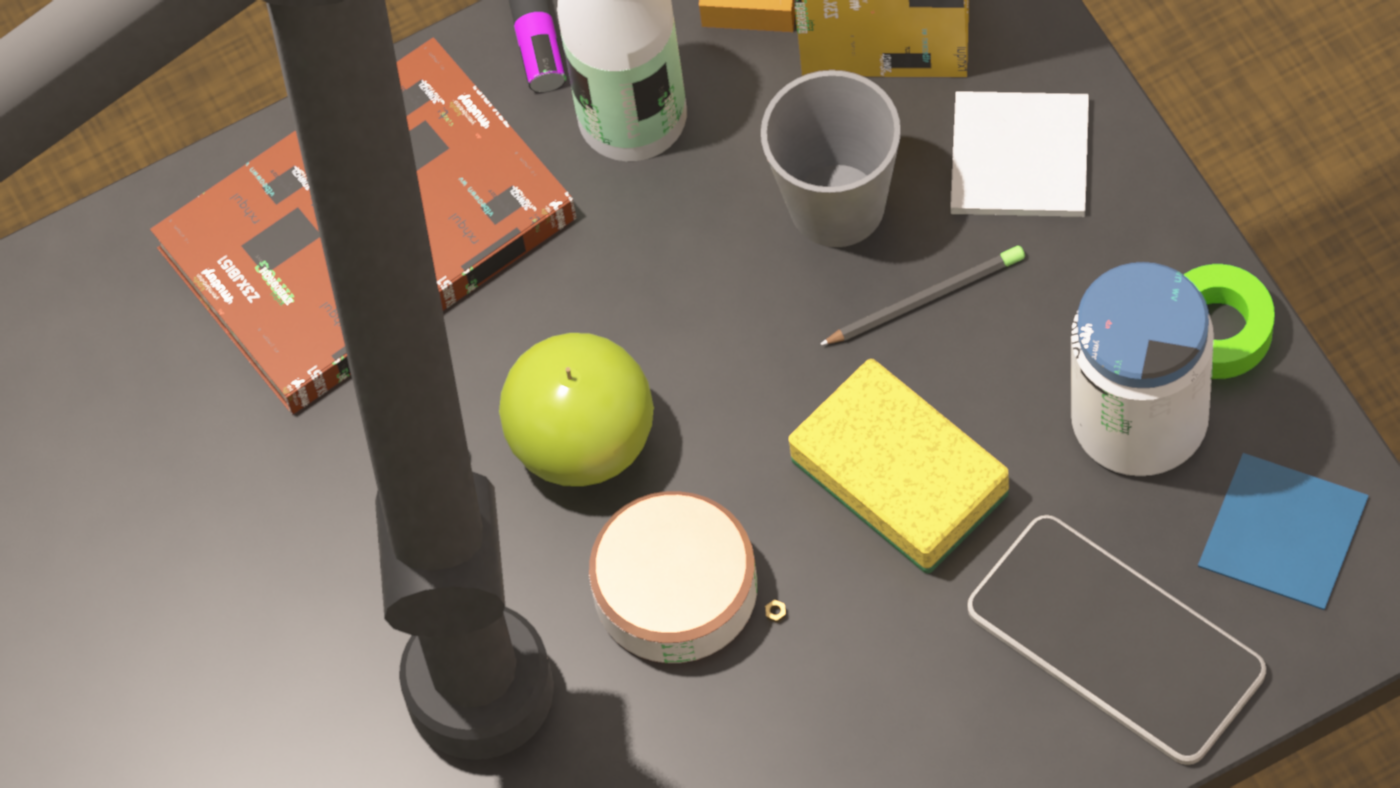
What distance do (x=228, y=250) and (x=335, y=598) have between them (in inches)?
8.13

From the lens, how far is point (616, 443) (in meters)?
2.427

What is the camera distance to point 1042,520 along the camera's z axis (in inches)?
96.09

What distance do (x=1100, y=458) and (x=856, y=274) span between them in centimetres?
17.4

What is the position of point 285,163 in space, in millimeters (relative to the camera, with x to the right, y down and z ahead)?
(-224, -125, 2550)

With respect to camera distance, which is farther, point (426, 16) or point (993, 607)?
point (426, 16)

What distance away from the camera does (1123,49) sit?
3.542m

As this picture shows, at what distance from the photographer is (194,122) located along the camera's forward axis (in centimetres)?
357.0

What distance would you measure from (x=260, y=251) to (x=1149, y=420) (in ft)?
1.612

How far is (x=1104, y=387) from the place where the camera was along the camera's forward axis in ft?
7.790

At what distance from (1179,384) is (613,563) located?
30.4 centimetres

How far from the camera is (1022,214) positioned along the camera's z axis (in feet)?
8.297

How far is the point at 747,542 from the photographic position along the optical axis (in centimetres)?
242.0

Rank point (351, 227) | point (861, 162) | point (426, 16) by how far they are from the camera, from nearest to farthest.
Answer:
point (351, 227) → point (861, 162) → point (426, 16)

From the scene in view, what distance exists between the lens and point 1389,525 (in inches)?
95.87

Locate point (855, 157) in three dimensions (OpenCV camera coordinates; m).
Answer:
(0.084, -0.127, 2.537)

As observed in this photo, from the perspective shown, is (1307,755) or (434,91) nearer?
(434,91)
